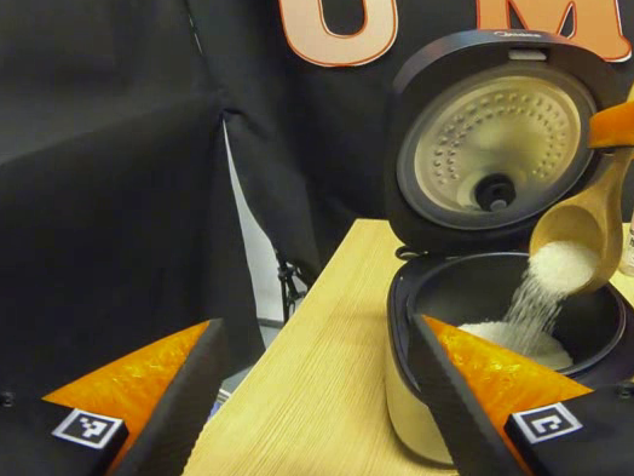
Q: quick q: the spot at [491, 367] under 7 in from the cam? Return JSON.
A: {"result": true}
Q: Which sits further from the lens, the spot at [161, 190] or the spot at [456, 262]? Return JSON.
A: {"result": "spot at [161, 190]"}
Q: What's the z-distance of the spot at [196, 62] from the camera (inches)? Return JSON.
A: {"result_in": 33.2}
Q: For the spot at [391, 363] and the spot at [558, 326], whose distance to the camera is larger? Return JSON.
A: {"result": "spot at [558, 326]"}
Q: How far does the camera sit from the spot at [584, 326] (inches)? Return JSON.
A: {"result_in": 12.6}
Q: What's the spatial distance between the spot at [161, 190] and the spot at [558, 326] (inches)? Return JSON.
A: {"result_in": 31.4}
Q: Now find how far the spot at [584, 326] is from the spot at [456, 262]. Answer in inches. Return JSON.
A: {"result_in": 6.6}
